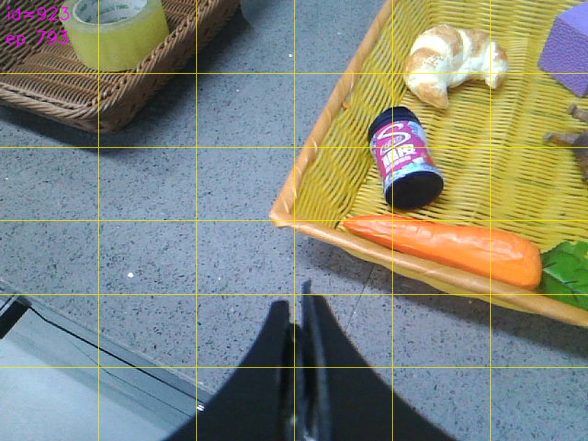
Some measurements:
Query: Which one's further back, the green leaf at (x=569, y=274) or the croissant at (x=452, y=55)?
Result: croissant
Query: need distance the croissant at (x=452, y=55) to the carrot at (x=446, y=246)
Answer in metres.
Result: 0.213
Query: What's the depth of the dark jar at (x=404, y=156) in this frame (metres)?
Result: 0.358
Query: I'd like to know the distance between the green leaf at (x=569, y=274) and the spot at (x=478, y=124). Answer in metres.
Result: 0.189
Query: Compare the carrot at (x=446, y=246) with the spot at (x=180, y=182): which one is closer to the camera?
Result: carrot at (x=446, y=246)
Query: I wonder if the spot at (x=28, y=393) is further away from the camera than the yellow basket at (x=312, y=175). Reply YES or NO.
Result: YES
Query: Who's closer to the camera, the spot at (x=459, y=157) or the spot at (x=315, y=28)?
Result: spot at (x=459, y=157)
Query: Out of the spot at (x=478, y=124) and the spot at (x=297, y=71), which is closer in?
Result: spot at (x=478, y=124)
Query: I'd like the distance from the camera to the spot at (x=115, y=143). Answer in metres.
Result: 0.464
